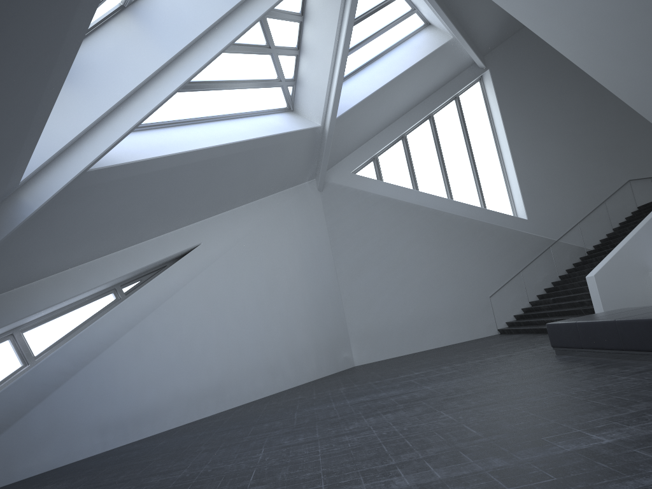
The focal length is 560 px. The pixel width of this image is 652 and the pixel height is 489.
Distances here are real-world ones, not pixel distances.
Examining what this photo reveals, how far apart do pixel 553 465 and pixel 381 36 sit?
52.2 ft

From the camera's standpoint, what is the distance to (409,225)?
61.6ft

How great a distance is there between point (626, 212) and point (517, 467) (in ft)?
67.9

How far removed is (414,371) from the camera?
12.1 meters

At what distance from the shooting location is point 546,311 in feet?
55.6

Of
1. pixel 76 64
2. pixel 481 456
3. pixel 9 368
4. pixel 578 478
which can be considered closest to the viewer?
pixel 578 478

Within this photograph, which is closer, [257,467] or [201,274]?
[257,467]

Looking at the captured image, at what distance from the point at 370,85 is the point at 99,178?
1032cm

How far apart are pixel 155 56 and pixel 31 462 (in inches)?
251

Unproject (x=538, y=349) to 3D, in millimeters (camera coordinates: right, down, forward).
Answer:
(4335, 2145, 11493)

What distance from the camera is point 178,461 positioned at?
22.8ft

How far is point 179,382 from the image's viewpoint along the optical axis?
1091 cm

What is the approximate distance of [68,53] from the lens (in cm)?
472

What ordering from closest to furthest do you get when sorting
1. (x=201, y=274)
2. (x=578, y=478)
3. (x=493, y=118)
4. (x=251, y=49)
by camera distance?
(x=578, y=478) → (x=201, y=274) → (x=251, y=49) → (x=493, y=118)

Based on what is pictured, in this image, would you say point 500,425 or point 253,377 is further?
point 253,377

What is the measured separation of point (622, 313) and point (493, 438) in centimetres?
512

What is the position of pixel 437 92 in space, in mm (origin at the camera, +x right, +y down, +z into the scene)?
(4004, -5441, 20230)

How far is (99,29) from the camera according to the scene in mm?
8612

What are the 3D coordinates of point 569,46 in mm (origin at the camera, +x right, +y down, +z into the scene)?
(5794, -4703, 13433)

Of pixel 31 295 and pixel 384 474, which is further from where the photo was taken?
pixel 31 295

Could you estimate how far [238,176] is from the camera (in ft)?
44.2

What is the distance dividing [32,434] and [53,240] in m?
2.98

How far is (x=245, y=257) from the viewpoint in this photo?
13740 millimetres
